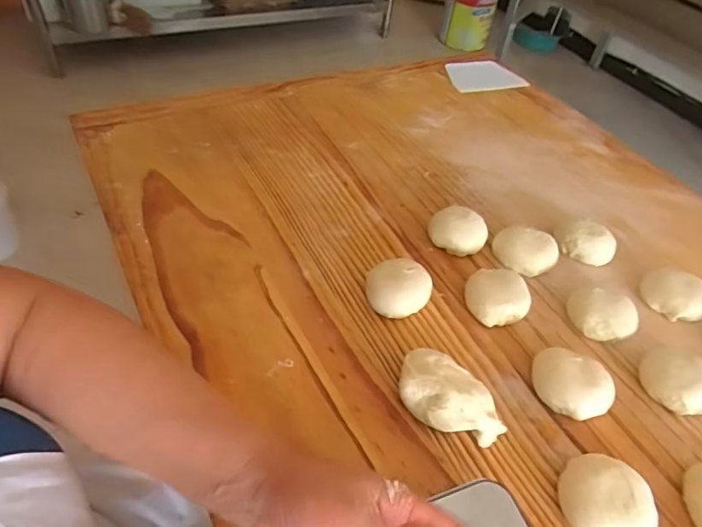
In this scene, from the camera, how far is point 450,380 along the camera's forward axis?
0.430 meters

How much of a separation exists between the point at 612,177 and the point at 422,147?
280 millimetres

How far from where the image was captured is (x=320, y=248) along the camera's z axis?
569 millimetres

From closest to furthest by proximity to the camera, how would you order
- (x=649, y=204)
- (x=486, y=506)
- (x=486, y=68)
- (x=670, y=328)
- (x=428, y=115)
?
(x=486, y=506) < (x=670, y=328) < (x=649, y=204) < (x=428, y=115) < (x=486, y=68)

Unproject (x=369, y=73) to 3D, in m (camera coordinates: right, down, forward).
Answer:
(0.034, -0.357, 0.923)

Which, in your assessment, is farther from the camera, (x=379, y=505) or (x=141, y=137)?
(x=141, y=137)

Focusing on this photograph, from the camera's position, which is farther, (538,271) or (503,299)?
(538,271)

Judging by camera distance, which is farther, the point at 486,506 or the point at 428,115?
the point at 428,115

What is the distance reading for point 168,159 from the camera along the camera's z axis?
26.44 inches

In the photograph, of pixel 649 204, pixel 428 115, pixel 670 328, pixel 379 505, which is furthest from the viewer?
pixel 428 115

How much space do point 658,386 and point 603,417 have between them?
0.213ft

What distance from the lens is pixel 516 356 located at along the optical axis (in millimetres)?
491

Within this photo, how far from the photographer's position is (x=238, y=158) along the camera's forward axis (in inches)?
27.02

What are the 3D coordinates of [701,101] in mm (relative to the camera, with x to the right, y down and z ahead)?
(1457, -672, 2031)

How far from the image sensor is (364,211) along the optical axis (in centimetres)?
61.9

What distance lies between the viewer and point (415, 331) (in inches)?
19.73

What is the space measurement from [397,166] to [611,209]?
0.296 m

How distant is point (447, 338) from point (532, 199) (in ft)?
0.936

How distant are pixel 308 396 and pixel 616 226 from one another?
1.520ft

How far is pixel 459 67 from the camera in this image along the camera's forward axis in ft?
3.057

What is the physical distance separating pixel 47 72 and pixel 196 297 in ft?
6.286

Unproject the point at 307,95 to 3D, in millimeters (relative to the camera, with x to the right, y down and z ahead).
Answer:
(-75, -285, 835)

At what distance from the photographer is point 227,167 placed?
26.32 inches
